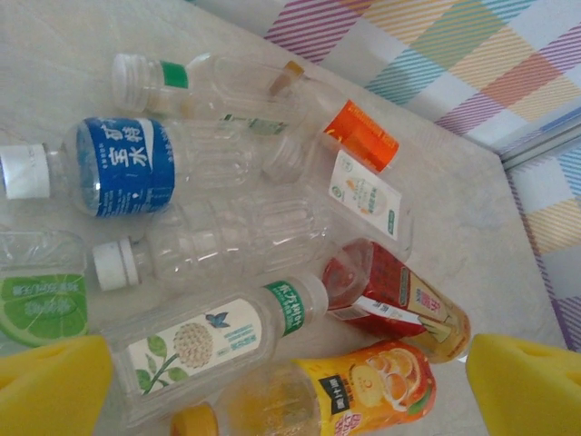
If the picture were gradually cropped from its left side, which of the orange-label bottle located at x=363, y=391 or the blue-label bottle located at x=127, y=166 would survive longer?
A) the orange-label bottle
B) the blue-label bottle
A
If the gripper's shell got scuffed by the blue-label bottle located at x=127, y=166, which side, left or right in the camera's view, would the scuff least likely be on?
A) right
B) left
A
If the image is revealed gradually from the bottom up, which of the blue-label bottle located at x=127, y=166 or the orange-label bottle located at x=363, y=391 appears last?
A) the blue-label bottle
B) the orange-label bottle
A
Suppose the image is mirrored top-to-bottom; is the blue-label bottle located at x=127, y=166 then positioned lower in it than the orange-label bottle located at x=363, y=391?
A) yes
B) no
A
